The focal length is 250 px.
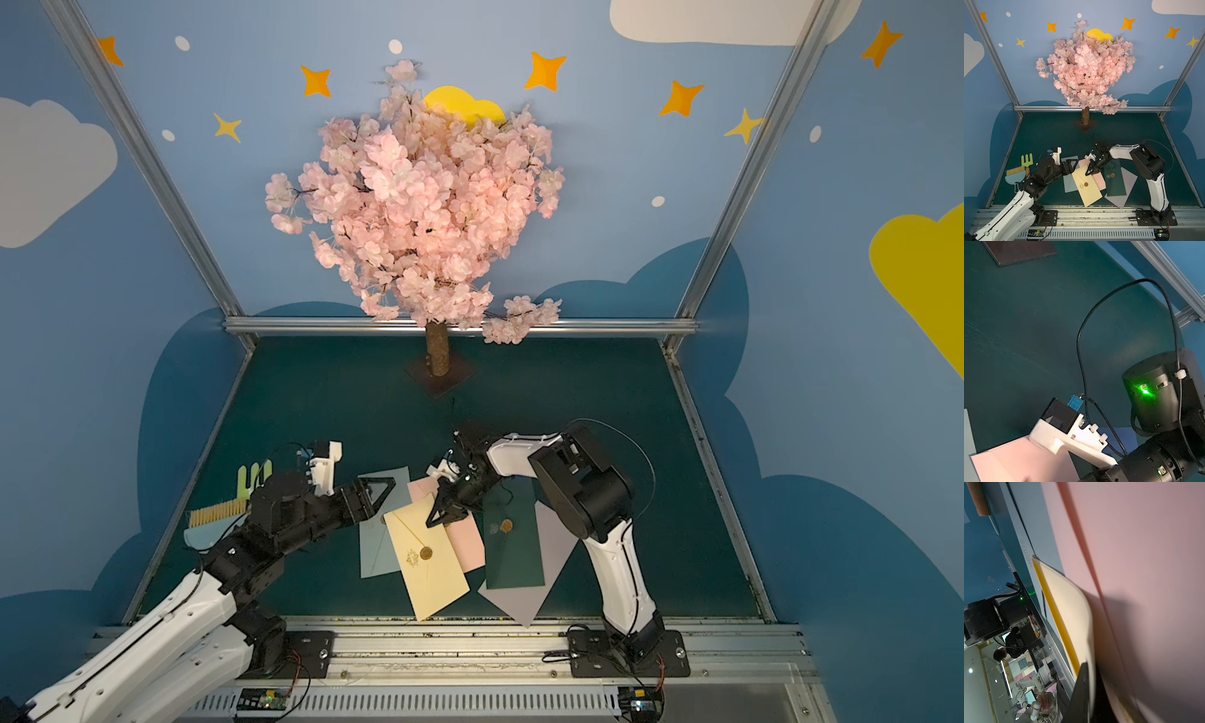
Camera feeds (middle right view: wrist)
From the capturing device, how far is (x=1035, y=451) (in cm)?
25.8

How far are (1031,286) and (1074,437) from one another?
0.711 ft

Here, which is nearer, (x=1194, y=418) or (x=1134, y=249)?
(x=1194, y=418)

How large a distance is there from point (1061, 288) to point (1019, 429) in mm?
234

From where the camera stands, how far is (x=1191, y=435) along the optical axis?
22.6 centimetres

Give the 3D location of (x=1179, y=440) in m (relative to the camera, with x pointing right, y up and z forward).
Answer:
(0.092, -0.072, 0.230)

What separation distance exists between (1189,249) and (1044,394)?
52.2 centimetres

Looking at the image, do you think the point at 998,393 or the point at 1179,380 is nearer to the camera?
the point at 1179,380

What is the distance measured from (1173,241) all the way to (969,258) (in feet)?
1.518

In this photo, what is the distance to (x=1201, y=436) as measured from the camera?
21.0 centimetres

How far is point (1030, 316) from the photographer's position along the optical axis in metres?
0.342

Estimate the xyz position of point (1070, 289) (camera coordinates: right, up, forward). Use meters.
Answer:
(-0.021, 0.101, 0.435)

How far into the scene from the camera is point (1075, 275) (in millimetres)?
464

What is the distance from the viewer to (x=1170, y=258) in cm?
64.7

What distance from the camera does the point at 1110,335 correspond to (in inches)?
18.38

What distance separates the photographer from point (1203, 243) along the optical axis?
2.060ft

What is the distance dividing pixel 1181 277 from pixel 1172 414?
0.505 metres

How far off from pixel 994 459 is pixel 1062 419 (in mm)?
72

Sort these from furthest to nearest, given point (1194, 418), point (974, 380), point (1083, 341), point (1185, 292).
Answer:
point (1185, 292), point (1083, 341), point (974, 380), point (1194, 418)

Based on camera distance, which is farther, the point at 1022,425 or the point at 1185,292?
the point at 1185,292

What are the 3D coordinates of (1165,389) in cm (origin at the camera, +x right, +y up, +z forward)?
(7.1, -2.4, 21.8)

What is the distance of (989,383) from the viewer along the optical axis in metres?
0.258

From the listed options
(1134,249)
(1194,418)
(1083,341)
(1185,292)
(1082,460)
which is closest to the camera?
(1194,418)
